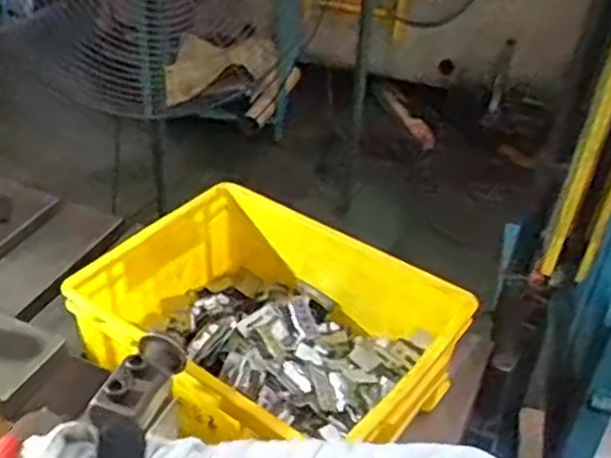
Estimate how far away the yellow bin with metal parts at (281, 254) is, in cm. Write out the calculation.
Opposite edges: (103, 253), (435, 407)
True size ≈ 37.8 cm
Apparent size = √((435 - 103)² + (407 - 253)²) = 366 px
Focal length ≈ 740 px
Depth = focal length × true size / apparent size = 740 × 37.8 / 366 = 76.4 cm
